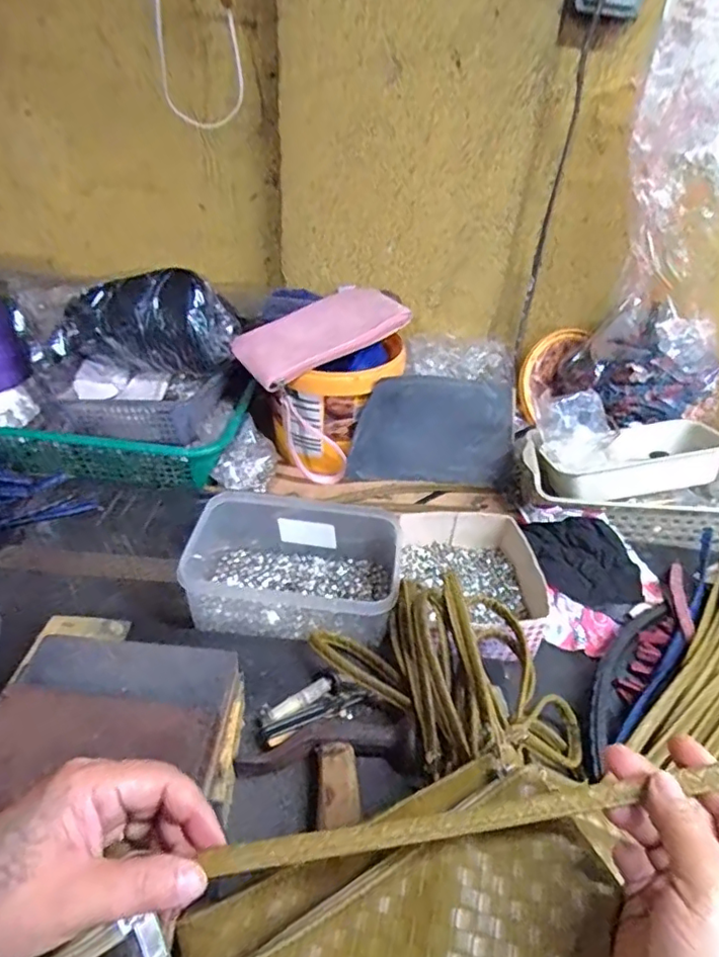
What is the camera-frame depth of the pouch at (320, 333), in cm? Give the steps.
Edges: (245, 369), (395, 300)
Actual span parallel to the image plane ≈ 20.5 cm
Span in pixels = sqrt((395 - 245)^2 + (369 - 300)^2) = 165 px
Focal length ≈ 590 px
Distance from the camera = focal length * actual span / span in pixels = 590 * 20.5 / 165 = 73.3 cm
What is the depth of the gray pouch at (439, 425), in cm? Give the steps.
Edges: (355, 426), (512, 436)
Actual span parallel to the image plane ≈ 20.6 cm
Span in pixels = sqrt((512 - 355)^2 + (436 - 426)^2) = 157 px
Distance from the camera = focal length * actual span / span in pixels = 590 * 20.6 / 157 = 77.4 cm
